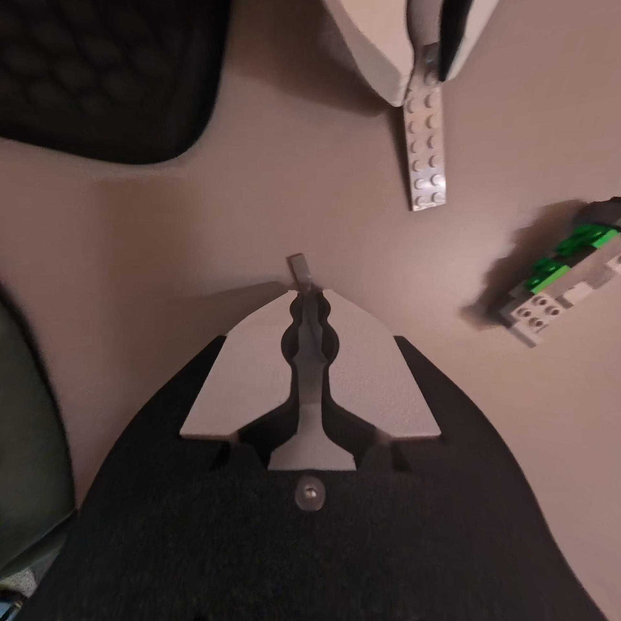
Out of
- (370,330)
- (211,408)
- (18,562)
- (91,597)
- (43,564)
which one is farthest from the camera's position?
(43,564)

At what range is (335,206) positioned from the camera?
0.14 metres

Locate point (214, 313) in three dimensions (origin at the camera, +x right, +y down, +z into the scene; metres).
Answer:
(-0.057, 0.002, 0.154)

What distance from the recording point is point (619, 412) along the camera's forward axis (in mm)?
156

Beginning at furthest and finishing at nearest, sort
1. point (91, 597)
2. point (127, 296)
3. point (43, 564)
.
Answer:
1. point (43, 564)
2. point (127, 296)
3. point (91, 597)

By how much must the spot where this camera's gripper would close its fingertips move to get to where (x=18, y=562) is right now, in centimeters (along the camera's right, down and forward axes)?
(-21.4, 19.3, 4.6)

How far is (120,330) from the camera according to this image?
0.520ft

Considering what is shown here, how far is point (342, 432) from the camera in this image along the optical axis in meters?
0.07

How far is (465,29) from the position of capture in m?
0.09

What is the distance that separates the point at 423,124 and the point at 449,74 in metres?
0.02

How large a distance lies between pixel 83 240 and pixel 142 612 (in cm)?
17.2

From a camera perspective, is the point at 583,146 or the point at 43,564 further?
the point at 43,564

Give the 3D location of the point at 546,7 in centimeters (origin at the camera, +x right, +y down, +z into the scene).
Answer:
(10.4, -13.3, 11.5)

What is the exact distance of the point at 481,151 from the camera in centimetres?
12.9

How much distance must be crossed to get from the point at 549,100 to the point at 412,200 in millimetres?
74

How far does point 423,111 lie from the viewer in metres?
0.12

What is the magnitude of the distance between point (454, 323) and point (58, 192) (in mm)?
231

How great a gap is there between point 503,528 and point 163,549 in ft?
0.20

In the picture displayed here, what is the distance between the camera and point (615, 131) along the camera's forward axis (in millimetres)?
124

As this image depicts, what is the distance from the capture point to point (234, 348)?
90mm

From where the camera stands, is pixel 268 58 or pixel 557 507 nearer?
pixel 268 58

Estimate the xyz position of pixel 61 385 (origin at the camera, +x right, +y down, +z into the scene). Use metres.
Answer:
(-0.161, 0.048, 0.169)

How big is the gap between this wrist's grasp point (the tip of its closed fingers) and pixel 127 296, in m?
0.11

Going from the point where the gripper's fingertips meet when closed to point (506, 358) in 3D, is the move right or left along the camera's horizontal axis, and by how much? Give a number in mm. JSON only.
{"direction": "right", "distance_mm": 114}

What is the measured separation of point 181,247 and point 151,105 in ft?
0.21

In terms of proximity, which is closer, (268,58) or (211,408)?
(211,408)

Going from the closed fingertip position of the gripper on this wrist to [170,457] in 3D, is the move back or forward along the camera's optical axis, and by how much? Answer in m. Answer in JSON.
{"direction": "back", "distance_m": 0.085}
